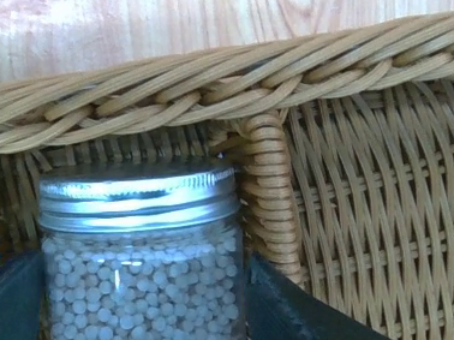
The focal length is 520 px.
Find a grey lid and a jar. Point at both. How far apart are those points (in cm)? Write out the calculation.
Grey lid: at (137, 196), depth: about 12.4 cm
Jar: at (141, 244), depth: about 12.7 cm
Offset across the image: about 1.2 cm
Depth offset = 12.7 - 12.4 = 0.3 cm
Total distance = sqrt(offset across the image^2 + depth offset^2) = sqrt(1.2^2 + 0.3^2) = 1.2 cm
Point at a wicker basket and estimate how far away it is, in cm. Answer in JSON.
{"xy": [442, 139], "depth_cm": 18.3}
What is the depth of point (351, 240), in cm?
19.1
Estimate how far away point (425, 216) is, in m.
0.191
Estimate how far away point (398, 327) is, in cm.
19.7
